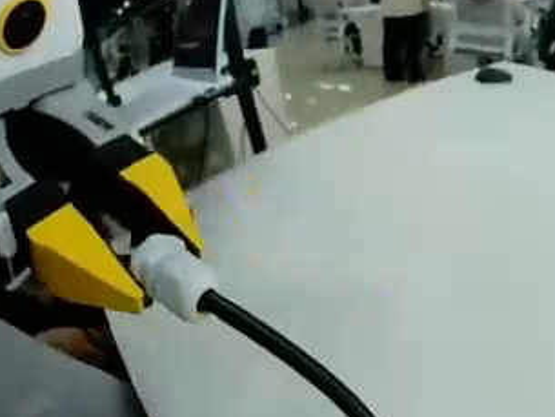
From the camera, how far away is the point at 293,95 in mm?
3906

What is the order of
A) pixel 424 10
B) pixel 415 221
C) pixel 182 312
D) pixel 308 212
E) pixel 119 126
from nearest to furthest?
1. pixel 182 312
2. pixel 119 126
3. pixel 415 221
4. pixel 308 212
5. pixel 424 10

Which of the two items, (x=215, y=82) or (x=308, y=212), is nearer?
(x=308, y=212)

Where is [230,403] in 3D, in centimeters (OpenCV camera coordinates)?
(-4.6, 15.4, 28.4)

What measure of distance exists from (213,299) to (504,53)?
3.072m

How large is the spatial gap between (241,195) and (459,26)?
9.110 ft

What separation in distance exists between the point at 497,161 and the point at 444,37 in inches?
131.28

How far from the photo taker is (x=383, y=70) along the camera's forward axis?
399.3 centimetres

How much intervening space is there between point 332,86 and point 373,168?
3575 millimetres

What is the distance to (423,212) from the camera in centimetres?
43.0

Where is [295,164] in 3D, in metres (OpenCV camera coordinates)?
(0.028, -0.071, 0.626)

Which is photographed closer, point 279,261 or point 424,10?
point 279,261

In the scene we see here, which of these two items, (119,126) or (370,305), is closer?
(119,126)

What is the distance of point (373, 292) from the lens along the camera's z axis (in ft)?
1.129

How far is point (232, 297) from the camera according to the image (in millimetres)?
393

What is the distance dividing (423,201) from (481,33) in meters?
2.733

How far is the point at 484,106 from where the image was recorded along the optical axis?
0.689 meters

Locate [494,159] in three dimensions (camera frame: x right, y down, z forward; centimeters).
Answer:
(31.2, -8.2, 50.1)

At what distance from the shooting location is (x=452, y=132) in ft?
1.992

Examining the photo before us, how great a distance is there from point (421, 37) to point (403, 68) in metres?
0.368

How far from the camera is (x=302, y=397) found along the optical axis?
27.0cm

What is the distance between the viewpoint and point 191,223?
5.95 inches

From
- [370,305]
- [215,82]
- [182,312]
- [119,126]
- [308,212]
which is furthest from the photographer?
[215,82]
